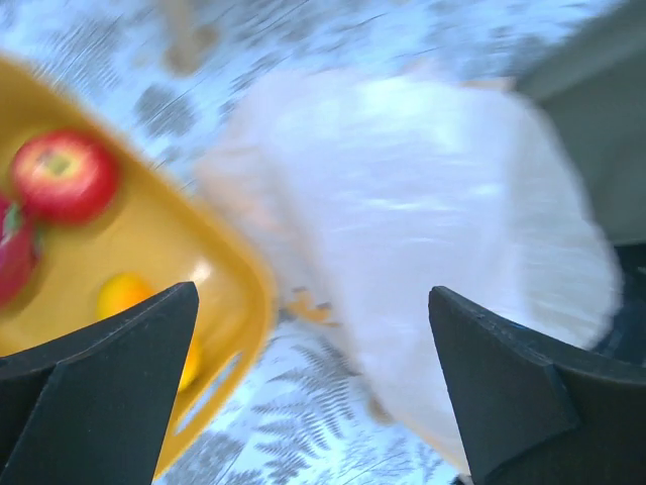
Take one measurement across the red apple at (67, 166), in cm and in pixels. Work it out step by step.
True span ≈ 7.6 cm
Edge pixels: (47, 219), (81, 134)
Span in pixels = √((81 - 47)² + (219 - 134)²) = 92 px
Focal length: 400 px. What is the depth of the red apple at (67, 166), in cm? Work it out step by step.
Depth = focal length · true span / span in pixels = 400 · 7.6 / 92 = 33.0 cm
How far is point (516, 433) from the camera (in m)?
0.085
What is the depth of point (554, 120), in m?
0.393
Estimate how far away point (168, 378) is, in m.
0.122
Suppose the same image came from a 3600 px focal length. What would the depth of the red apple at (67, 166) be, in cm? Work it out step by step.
Depth = focal length · true span / span in pixels = 3600 · 7.6 / 92 = 297.4 cm
